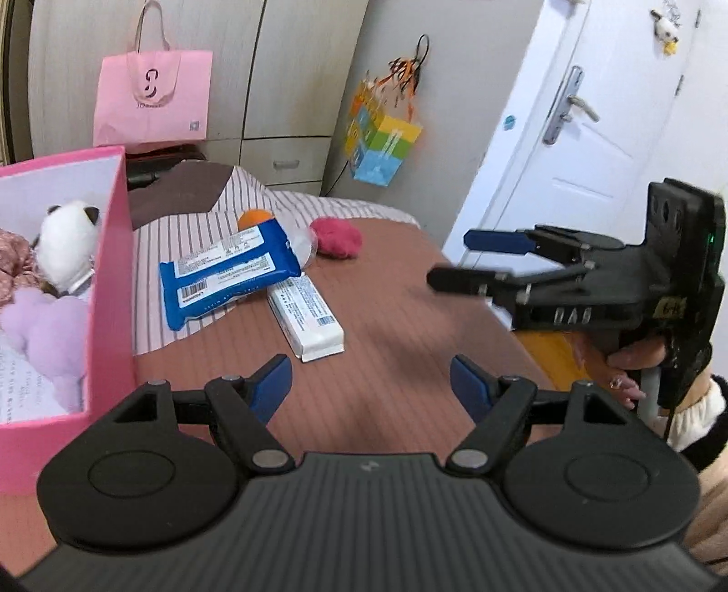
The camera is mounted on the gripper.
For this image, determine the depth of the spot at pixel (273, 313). 28.9 cm.
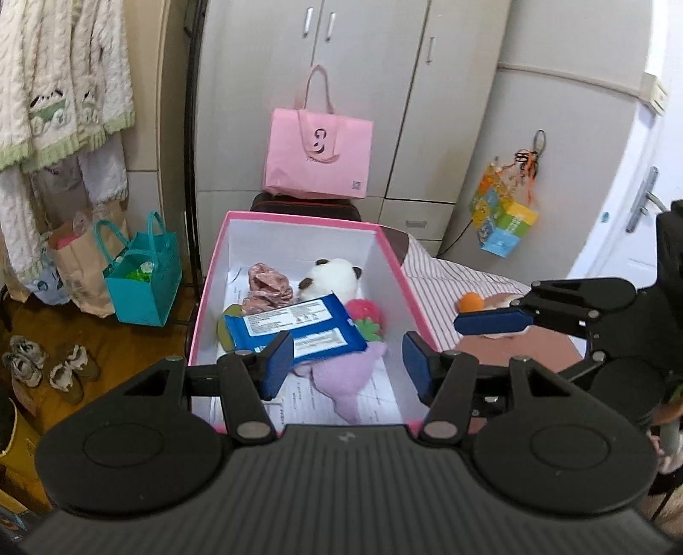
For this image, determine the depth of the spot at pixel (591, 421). 5.1 cm.
